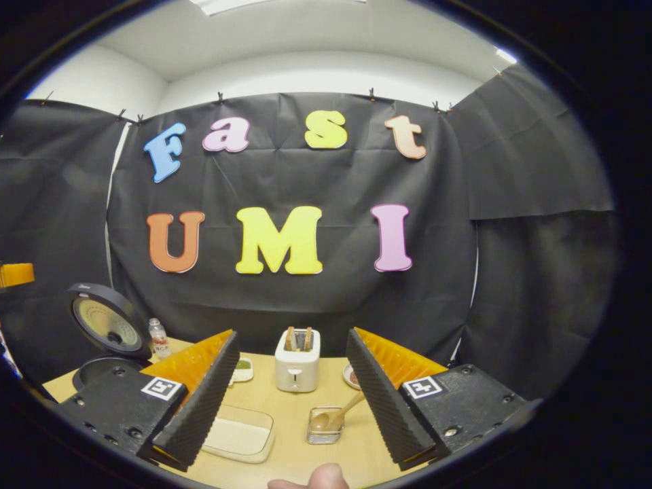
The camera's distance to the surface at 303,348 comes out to 57.4 cm.
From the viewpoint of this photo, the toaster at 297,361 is 49.4 cm away.
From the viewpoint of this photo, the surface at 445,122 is 95.7 cm away.
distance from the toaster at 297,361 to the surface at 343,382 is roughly 21.7 cm
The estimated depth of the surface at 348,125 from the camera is 92.7 cm.
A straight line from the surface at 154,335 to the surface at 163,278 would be 36.4 cm long.
